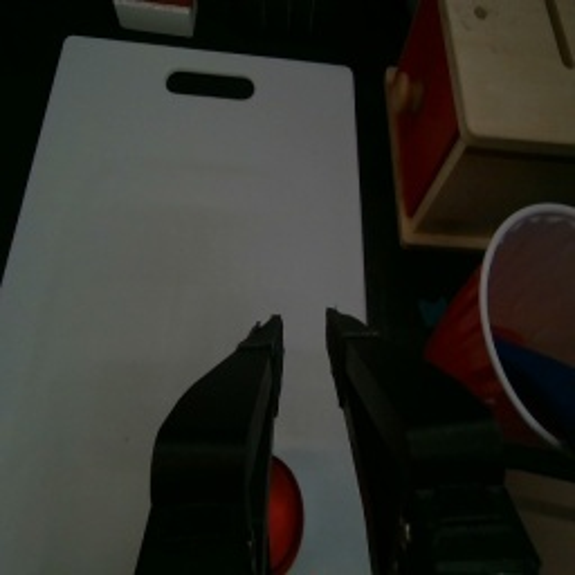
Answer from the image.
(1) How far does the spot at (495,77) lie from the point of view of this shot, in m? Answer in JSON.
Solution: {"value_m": 0.225}
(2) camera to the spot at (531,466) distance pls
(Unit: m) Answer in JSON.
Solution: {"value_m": 0.261}
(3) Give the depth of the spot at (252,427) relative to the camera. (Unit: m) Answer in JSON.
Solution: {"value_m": 0.077}
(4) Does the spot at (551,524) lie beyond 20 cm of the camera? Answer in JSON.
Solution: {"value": true}
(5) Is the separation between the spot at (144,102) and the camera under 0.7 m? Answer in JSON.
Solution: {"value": true}
